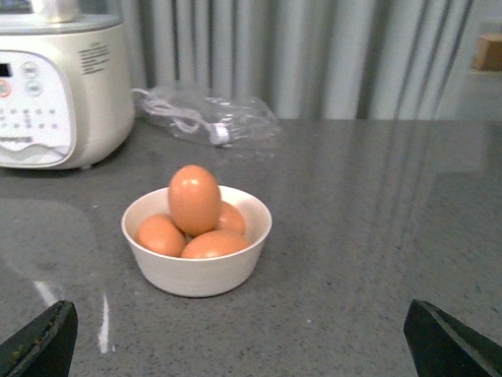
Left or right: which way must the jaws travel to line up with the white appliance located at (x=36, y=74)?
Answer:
Confirmed: left.
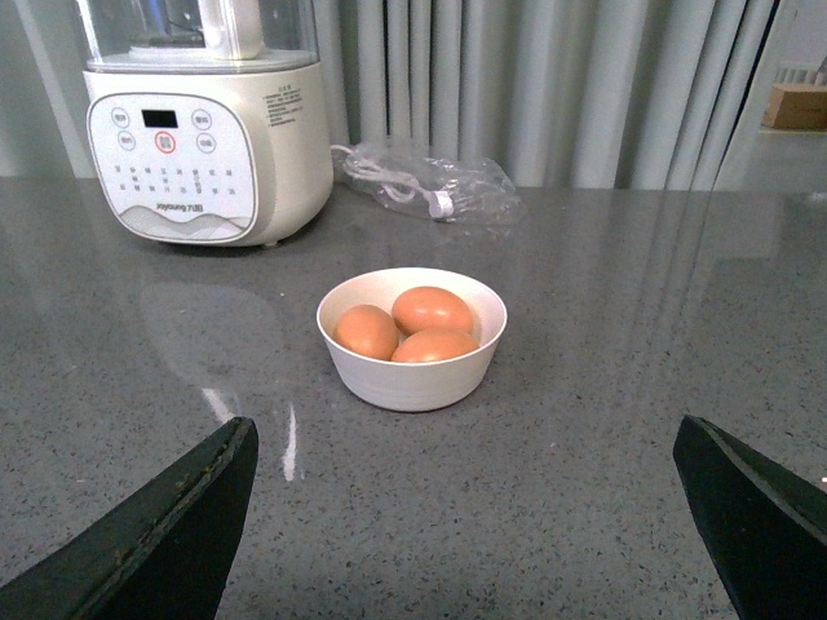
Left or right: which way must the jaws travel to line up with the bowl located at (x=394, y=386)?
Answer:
Confirmed: left.
